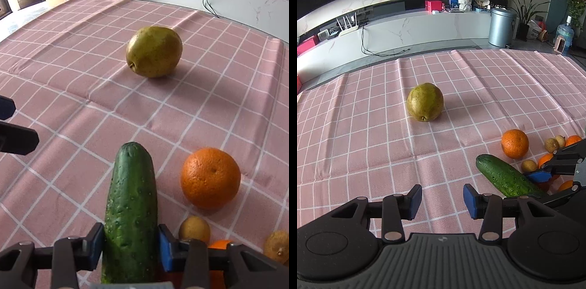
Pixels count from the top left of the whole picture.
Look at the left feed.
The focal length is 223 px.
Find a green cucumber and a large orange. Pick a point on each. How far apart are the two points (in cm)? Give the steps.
Green cucumber: pixel (131, 210), depth: about 12.7 cm
Large orange: pixel (210, 177), depth: about 14.5 cm
Gap across the image: about 5.7 cm
Depth gap = 14.5 - 12.7 = 1.8 cm
Total distance = sqrt(gap across the image^2 + depth gap^2) = sqrt(5.7^2 + 1.8^2) = 6.0 cm
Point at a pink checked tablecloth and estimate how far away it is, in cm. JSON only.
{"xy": [45, 65], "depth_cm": 28.5}
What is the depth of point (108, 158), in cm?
20.0
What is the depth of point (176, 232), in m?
0.165
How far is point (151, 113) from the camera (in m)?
0.221
